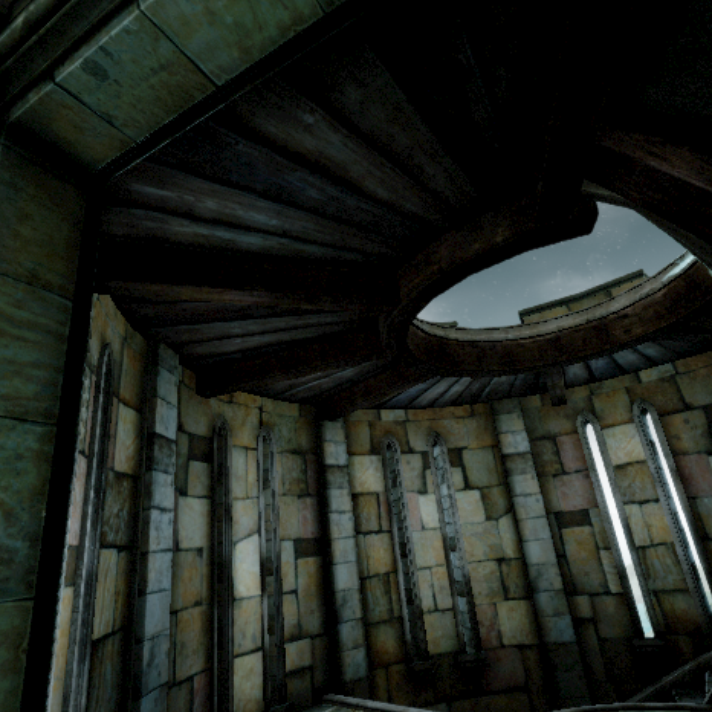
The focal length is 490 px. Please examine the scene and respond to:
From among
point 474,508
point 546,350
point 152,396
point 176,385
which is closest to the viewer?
point 152,396

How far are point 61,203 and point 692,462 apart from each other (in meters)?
8.87

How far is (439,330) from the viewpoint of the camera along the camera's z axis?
6521 mm

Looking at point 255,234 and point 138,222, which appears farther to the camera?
point 255,234

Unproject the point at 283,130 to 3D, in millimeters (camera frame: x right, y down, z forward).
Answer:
(-426, -1325, 2841)

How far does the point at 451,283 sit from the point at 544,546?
608 centimetres

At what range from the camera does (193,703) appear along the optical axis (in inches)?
201

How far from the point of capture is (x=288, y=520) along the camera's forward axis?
719 centimetres

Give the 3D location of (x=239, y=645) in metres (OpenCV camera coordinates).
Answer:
(-1.40, 3.47, 5.94)

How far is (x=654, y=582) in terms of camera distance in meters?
7.64

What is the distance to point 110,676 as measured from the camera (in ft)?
12.9

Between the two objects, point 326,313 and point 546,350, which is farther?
point 546,350

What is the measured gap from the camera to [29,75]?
1890 mm

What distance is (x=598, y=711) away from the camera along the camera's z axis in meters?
5.26

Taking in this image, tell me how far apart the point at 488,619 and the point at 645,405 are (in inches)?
173

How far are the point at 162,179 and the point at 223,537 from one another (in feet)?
15.1

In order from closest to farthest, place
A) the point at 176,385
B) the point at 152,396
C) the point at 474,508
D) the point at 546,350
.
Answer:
the point at 152,396, the point at 176,385, the point at 546,350, the point at 474,508

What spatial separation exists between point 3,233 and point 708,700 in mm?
7147

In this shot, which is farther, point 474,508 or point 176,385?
point 474,508

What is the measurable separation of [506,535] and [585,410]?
8.60ft

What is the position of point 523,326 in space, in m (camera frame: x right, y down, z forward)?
(2.34, -0.42, 6.85)

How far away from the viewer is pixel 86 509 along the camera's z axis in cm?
355

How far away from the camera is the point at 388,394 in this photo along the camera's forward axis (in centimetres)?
714
